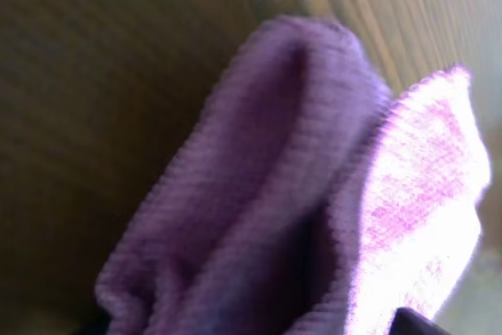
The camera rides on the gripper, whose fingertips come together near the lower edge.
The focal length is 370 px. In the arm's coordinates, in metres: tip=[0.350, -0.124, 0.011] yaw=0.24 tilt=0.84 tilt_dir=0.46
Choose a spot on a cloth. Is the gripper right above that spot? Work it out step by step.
Cloth: at (286, 240)
Where the gripper would land: (253, 325)
Gap right in the picture ~ 0.005 m
Gap up in the picture ~ 0.024 m
Picture right, in the arm's axes = (cos(yaw), sin(yaw)) = (cos(0.24), sin(0.24)) = (0.971, 0.238)
Picture up, in the arm's axes = (-sin(yaw), cos(yaw)) = (-0.238, 0.971)
Move = gap right * picture right + gap up * picture up = 0.005 * (0.971, 0.238) + 0.024 * (-0.238, 0.971) = (-0.001, 0.024) m
Goal = tip + move = (0.350, -0.124) + (-0.001, 0.024) = (0.349, -0.100) m
Distance to move = sqrt((-0.001)**2 + 0.024**2) = 0.024 m
Lined up (within 0.02 m)? 0.024 >= 0.02, so no
